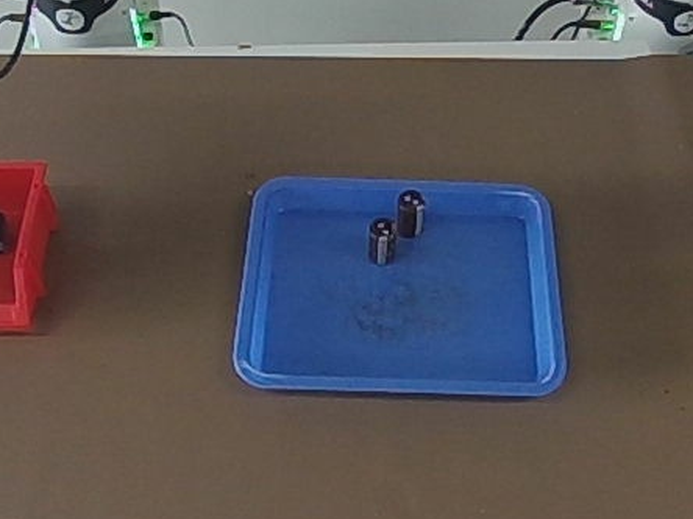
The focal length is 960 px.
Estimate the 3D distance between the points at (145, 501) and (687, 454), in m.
0.521
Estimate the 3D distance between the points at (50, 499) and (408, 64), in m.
0.677
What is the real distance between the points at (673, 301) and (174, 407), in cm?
53.8
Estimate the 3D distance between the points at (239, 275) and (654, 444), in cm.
46.0
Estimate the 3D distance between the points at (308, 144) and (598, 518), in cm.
54.1
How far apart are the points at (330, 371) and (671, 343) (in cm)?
35.9
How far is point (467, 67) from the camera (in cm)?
123.9
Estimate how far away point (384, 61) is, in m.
1.242
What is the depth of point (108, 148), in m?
1.144
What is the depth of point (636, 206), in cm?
110.8
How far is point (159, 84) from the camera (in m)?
1.208
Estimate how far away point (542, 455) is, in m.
0.928
